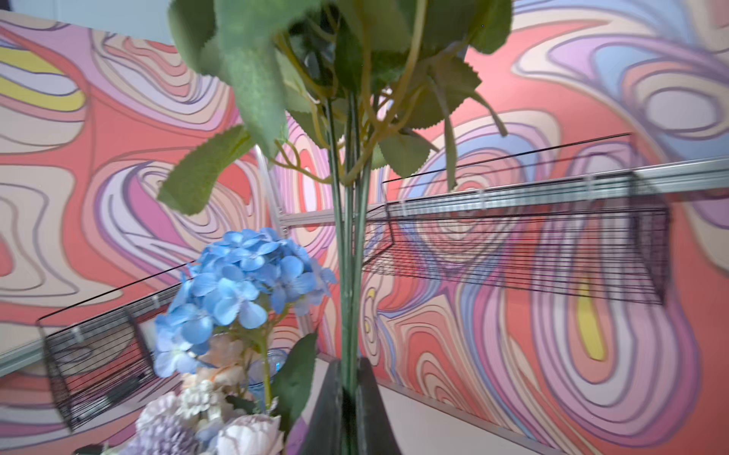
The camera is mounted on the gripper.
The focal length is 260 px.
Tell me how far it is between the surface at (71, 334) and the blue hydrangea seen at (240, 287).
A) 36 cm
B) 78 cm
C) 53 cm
C)
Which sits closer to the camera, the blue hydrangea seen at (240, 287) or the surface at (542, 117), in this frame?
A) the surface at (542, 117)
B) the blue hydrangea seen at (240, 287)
B)
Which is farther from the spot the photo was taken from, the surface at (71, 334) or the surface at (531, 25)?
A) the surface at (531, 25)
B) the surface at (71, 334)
B)
